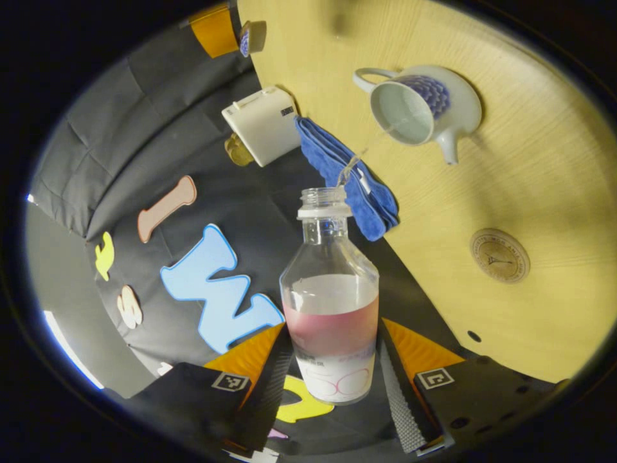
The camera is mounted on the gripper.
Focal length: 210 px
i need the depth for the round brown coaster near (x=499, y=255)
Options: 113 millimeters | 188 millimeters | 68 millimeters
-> 188 millimeters
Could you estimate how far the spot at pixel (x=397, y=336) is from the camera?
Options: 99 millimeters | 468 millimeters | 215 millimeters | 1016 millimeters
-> 99 millimeters
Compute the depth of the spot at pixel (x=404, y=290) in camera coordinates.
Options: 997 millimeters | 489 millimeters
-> 489 millimeters
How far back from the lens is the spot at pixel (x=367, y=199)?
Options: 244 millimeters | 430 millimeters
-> 430 millimeters
